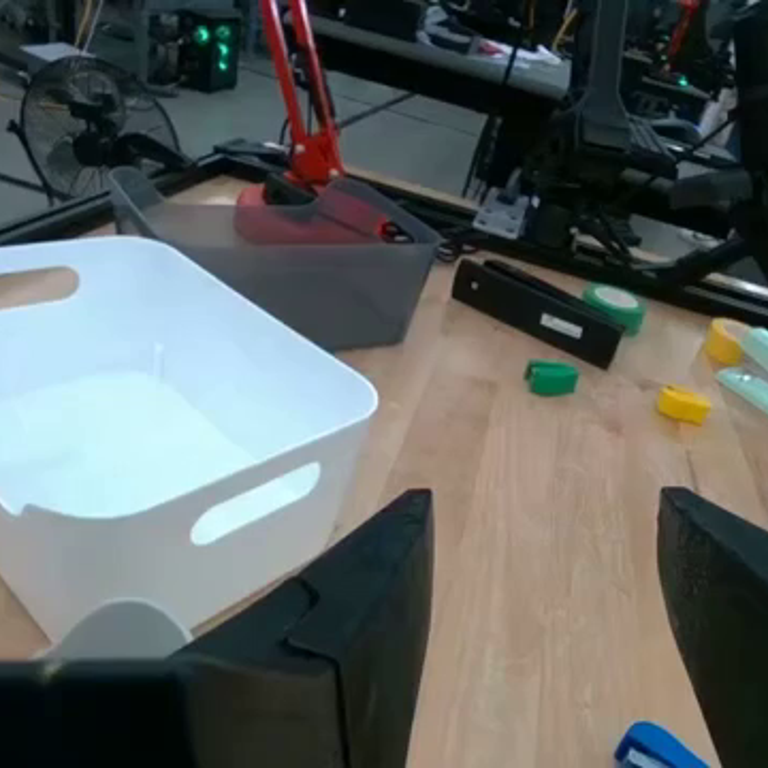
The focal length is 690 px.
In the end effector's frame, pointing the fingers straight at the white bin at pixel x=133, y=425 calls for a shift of 0.20m left and 0.09m down.
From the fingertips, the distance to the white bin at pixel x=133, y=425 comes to 0.32m.
